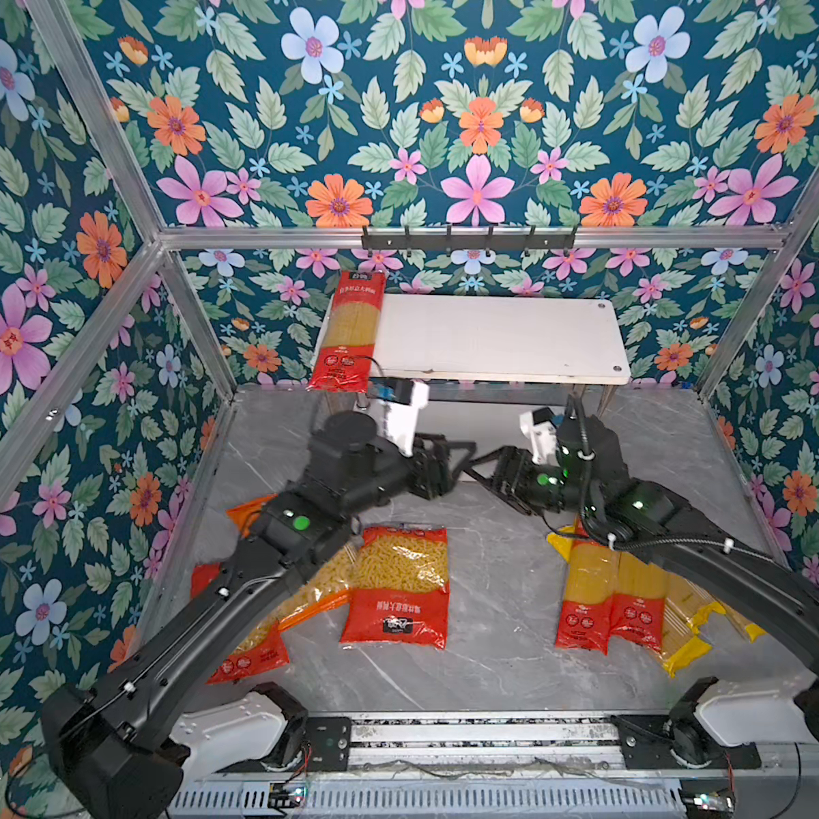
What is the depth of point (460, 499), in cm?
101.3
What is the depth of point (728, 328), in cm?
112.5
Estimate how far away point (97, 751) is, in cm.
37.4
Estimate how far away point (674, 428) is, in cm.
115.3
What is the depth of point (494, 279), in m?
1.040
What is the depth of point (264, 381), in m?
1.258
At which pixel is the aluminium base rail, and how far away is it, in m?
(426, 742), 0.770 m
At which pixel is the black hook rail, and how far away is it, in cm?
(407, 243), 93.8 cm
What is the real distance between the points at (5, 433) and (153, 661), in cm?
43.9
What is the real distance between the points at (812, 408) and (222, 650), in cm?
103.2
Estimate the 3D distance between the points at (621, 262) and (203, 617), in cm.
95.6
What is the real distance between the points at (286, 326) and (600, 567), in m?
0.832
